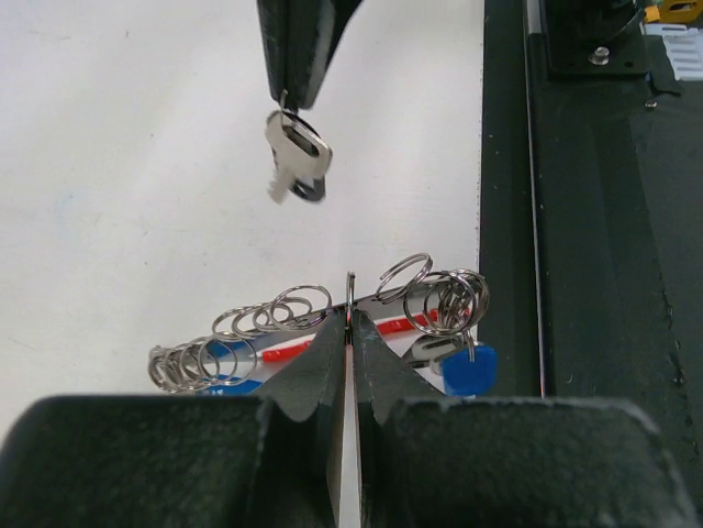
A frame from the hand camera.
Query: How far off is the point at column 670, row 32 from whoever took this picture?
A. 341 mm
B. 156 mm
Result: A
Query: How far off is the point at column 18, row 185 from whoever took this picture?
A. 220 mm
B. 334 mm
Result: B
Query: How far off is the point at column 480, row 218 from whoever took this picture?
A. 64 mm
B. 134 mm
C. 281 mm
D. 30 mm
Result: C
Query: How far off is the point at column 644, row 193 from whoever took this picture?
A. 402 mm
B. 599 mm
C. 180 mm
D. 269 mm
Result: D
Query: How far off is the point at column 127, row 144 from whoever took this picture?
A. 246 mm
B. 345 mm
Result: B
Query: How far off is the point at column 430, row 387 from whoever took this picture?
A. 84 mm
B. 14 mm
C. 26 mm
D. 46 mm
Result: A
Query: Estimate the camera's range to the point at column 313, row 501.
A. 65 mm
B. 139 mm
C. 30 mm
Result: A
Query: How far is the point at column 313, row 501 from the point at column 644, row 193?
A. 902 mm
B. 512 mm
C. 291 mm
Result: C
